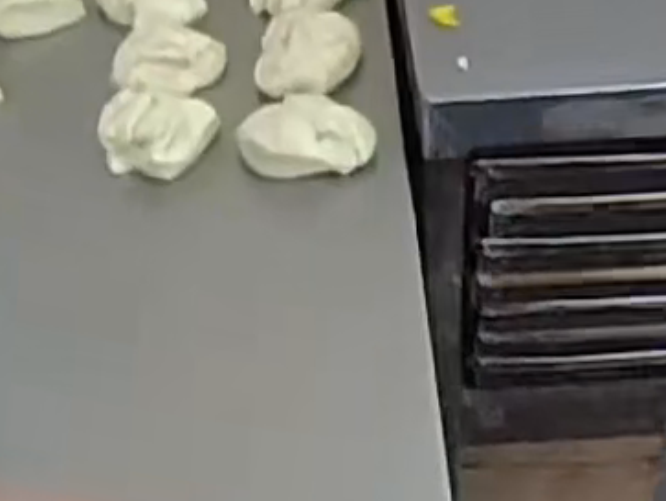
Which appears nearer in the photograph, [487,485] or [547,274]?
[547,274]

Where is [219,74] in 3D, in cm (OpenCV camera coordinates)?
(-10.0, -15.5, 105.1)

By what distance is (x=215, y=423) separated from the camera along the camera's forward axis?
1.158m

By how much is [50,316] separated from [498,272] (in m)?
0.414

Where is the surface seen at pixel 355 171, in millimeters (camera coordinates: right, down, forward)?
(17, -62, 947)

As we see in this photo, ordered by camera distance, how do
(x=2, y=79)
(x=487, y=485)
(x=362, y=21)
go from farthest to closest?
(x=487, y=485)
(x=362, y=21)
(x=2, y=79)

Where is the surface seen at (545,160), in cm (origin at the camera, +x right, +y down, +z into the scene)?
(16.6, -7.0, 94.3)

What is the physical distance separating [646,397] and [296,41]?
1.559 ft

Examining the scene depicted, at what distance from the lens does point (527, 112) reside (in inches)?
35.99

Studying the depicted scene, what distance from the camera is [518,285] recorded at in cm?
103.1

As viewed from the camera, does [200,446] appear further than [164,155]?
Yes

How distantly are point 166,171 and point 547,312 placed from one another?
1.169ft

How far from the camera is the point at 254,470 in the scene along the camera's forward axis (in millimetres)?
1178

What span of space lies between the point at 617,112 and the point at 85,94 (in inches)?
18.30

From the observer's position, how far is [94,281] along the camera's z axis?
1098mm

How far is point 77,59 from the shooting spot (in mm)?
1081

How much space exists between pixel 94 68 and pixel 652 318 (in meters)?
0.545

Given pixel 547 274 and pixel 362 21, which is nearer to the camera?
pixel 547 274

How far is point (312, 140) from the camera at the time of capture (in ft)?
3.047

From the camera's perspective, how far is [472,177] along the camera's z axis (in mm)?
953

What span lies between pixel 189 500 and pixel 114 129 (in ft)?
1.394

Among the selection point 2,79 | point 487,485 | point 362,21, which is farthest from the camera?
point 487,485

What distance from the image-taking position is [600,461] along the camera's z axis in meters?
1.419
